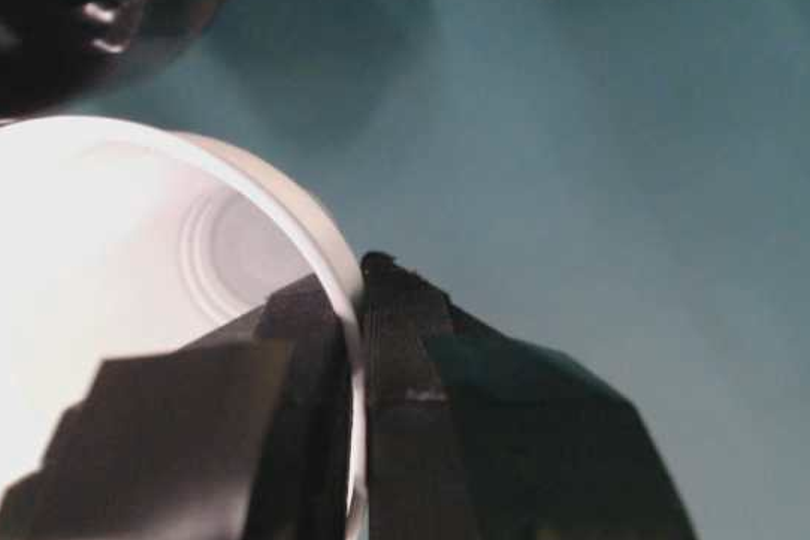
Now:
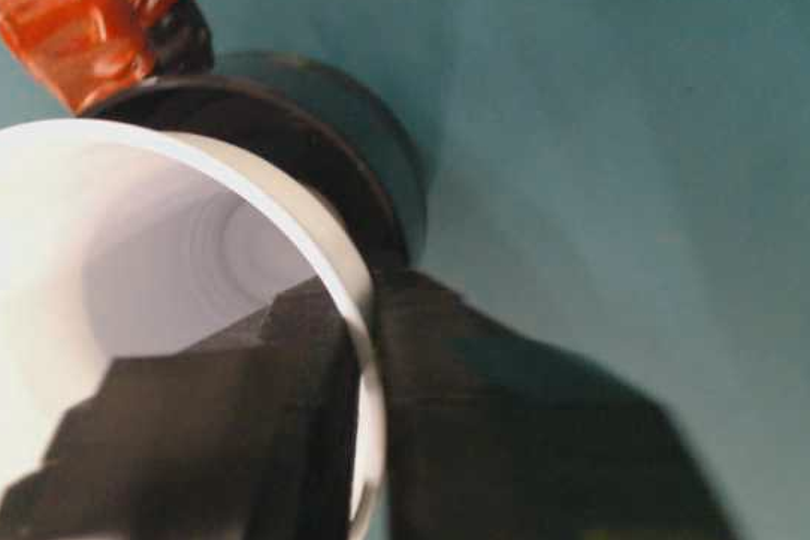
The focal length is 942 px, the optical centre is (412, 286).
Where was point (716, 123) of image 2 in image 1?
out of view
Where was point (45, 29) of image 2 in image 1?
out of view
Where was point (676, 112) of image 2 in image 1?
out of view
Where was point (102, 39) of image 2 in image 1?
out of view
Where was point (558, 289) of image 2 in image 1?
[394, 1]
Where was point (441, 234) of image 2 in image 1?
out of view
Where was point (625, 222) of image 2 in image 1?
out of view
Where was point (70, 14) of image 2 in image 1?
out of view
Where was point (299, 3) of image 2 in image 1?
out of view
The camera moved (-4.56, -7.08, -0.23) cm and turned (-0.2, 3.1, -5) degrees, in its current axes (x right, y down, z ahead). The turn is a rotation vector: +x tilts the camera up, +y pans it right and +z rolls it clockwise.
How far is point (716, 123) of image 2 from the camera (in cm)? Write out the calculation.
Match in image 1: out of view, so can't triangulate
Depth by eye ≈ 21.0 cm
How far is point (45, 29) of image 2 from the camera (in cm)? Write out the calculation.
Match in image 1: out of view, so can't triangulate
Depth by eye ≈ 15.4 cm
